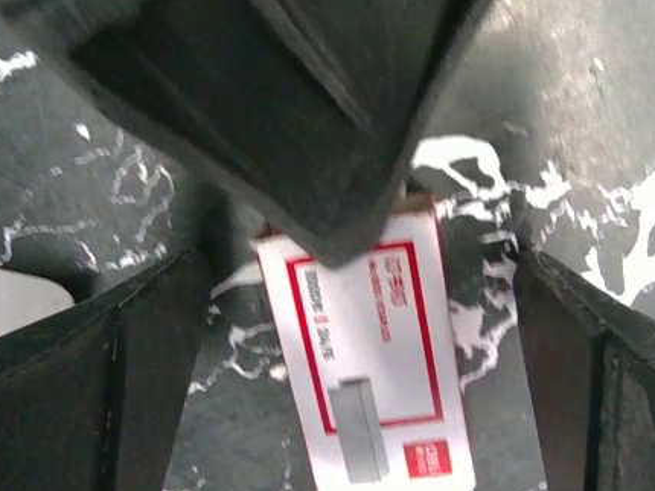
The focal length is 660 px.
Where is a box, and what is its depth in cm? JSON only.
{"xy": [361, 313], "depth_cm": 15.0}
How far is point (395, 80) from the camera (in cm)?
10.5
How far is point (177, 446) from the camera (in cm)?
16.8
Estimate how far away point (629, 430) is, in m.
0.081
